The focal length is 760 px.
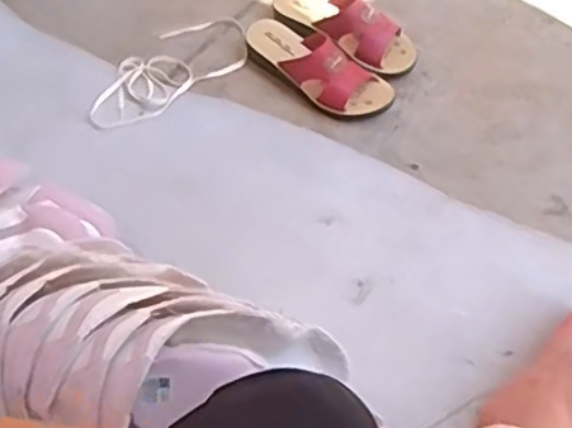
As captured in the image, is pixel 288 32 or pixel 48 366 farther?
pixel 288 32

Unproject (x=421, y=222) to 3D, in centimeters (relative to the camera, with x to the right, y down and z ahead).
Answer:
(16.8, 0.9, 94.7)

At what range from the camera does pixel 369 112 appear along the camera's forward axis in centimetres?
100.9

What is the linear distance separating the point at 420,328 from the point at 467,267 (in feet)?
0.32

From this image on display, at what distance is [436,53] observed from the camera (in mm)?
1085

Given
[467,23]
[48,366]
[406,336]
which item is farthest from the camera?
[467,23]

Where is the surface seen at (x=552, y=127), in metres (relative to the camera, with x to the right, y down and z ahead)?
(0.355, -0.117, 1.010)

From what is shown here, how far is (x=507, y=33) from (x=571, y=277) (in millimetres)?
395

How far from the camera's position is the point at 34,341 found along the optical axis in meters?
0.60

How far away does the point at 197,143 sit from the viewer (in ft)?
3.25

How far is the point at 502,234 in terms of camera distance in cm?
94.4

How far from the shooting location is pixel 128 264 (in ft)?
2.19

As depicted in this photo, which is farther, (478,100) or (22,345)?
(478,100)

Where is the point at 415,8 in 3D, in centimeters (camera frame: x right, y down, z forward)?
(19.6, -31.3, 112.9)

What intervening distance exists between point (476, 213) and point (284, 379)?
1.707 ft

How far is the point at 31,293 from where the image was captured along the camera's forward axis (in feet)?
2.08

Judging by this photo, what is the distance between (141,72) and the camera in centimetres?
104.2

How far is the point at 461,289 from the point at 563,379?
0.17 m

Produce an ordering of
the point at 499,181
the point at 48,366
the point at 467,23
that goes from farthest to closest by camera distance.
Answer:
1. the point at 467,23
2. the point at 499,181
3. the point at 48,366

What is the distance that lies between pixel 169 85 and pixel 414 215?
38.0 cm

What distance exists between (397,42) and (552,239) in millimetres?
343

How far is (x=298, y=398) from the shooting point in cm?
51.0

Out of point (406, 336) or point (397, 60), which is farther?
point (397, 60)
